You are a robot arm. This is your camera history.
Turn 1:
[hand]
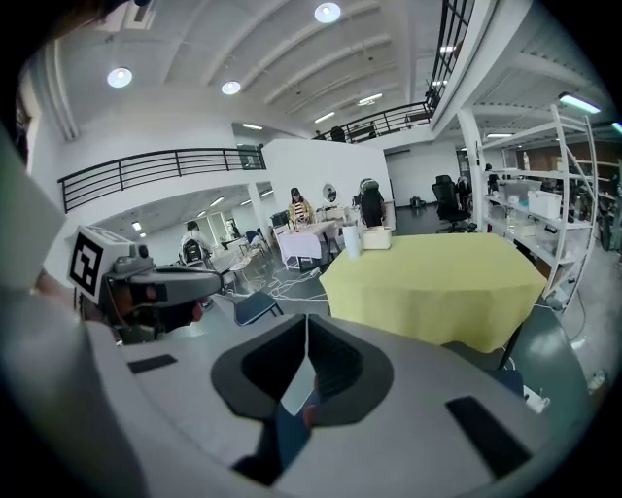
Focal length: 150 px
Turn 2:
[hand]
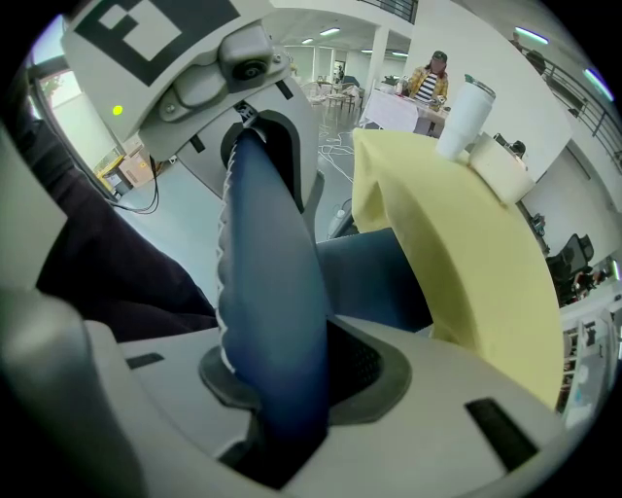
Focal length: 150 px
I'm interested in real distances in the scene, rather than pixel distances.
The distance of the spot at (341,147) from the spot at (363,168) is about 1.76 metres.
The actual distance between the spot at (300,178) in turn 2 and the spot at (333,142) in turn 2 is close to 2.19 metres.
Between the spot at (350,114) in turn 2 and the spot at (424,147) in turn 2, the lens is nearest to the spot at (424,147) in turn 2.
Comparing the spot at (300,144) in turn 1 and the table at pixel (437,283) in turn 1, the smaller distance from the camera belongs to the table at pixel (437,283) in turn 1.
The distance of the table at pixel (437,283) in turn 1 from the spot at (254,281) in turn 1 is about 2.94 metres.
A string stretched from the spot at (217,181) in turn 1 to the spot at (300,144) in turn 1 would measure 2.82 metres.
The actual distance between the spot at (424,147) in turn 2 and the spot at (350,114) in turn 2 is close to 3.48 metres.
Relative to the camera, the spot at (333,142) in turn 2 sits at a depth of 1.82 metres.
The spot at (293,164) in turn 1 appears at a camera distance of 4.68 metres.
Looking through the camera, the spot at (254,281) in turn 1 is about 2.83 metres away.
